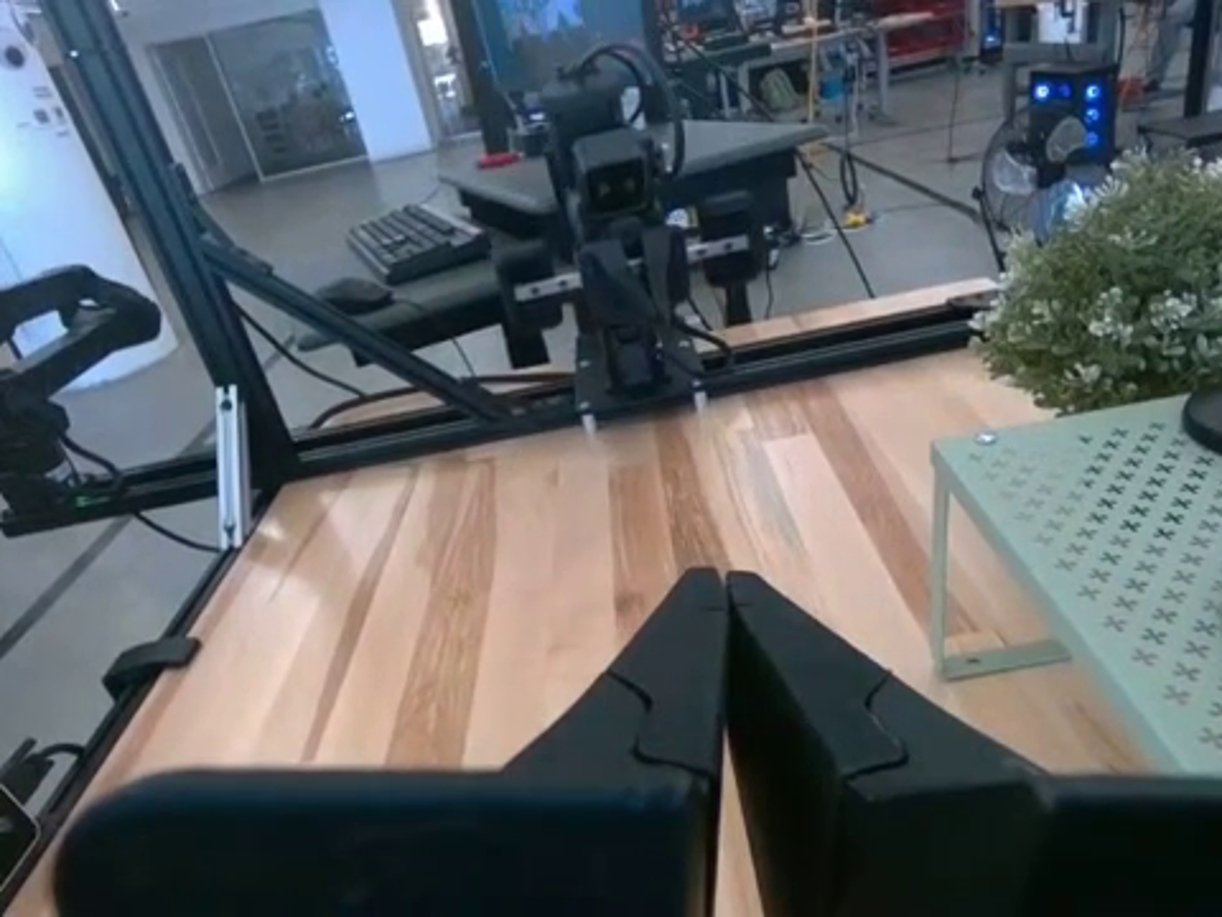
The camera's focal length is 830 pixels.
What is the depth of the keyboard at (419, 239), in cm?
117.2
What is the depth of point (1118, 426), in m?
0.356
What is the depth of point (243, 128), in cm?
440.0
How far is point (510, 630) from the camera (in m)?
0.527
